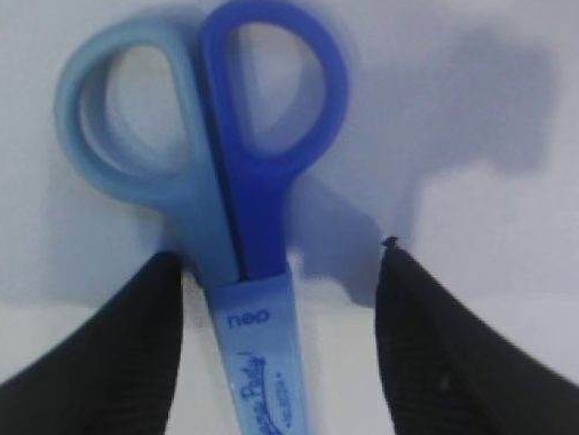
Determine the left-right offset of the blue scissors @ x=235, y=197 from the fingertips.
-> Left by 0.9 cm
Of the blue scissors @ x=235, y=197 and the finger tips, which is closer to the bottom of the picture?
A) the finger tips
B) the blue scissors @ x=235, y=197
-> A)
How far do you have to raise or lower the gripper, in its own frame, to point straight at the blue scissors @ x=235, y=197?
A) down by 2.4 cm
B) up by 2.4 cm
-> B)
